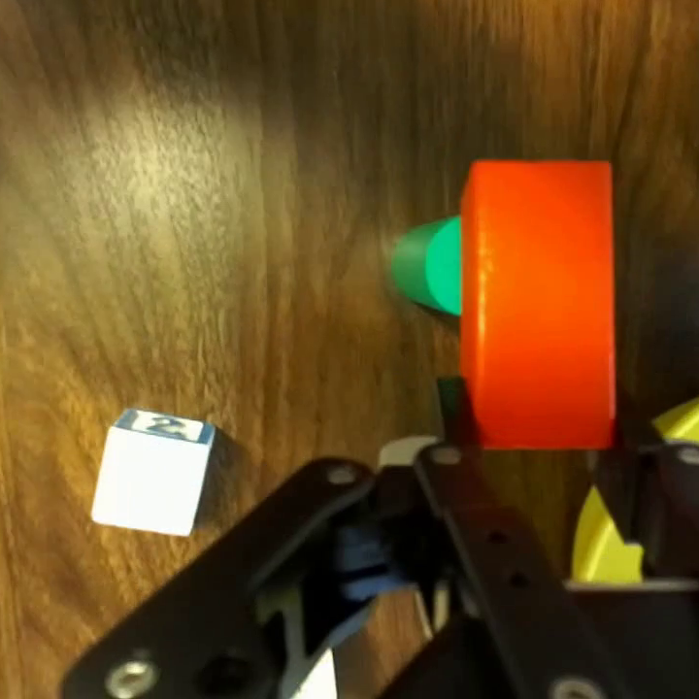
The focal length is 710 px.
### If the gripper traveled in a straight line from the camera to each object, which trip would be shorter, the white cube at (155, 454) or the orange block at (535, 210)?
the orange block

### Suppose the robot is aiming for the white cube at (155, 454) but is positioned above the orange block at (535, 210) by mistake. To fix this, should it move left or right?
left

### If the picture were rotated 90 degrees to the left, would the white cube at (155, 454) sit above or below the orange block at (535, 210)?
below

